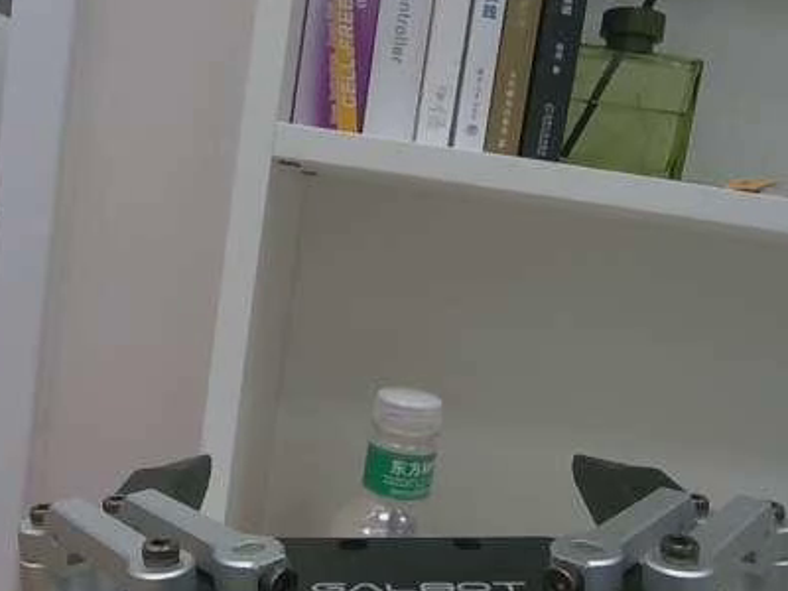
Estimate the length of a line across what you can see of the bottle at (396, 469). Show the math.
Physical span: about 3.9 cm
Opposite edges: (364, 459), (432, 480)
Span in the image = sqrt((432 - 364)^2 + (480 - 459)^2) = 71 px
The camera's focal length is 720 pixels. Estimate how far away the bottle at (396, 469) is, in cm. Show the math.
Distance = focal length * physical span / span in the image = 720 * 3.9 / 71 = 39.5 cm
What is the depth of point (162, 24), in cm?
56.3
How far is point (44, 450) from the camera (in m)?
0.602
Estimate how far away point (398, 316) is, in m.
0.571
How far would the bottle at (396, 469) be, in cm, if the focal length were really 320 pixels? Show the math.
Distance = focal length * physical span / span in the image = 320 * 3.9 / 71 = 17.6 cm
